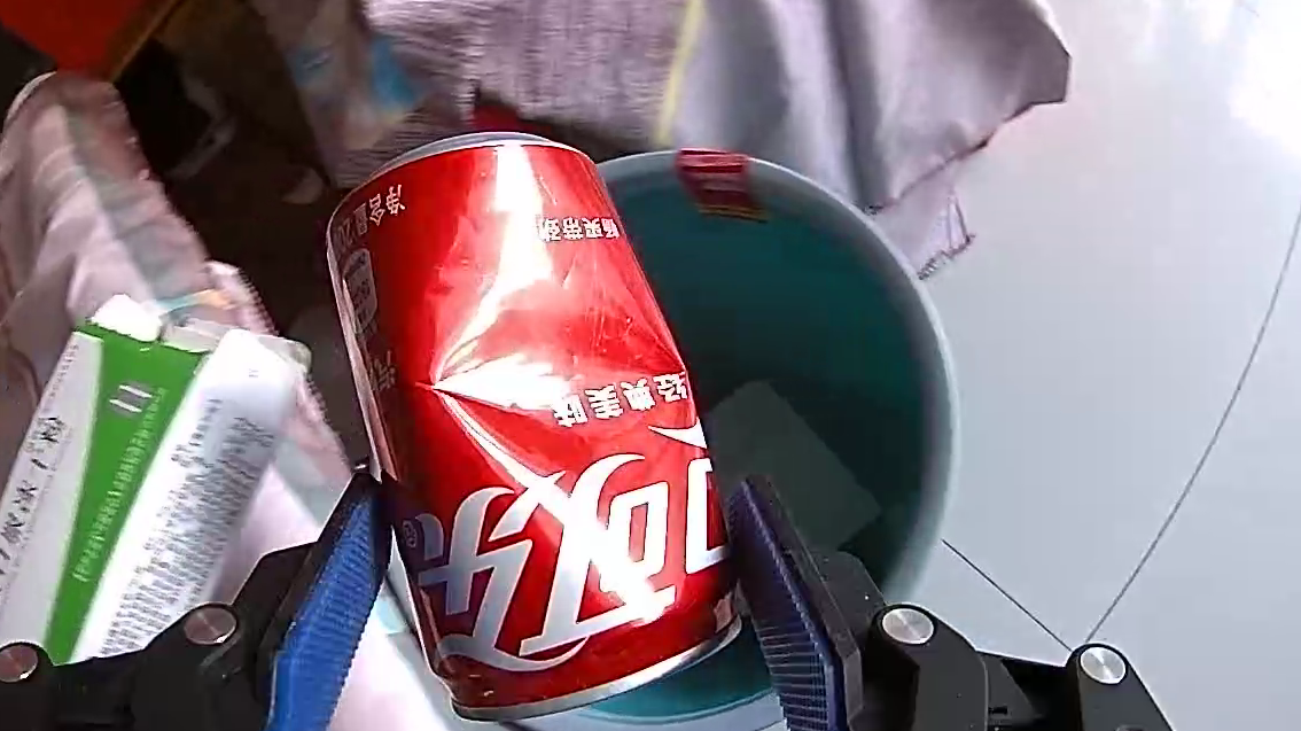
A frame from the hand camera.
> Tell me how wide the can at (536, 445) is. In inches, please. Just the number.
2.0
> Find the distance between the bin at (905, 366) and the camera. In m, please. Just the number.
0.234
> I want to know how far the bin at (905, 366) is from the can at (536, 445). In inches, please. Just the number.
7.3
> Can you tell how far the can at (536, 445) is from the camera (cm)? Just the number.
10.0
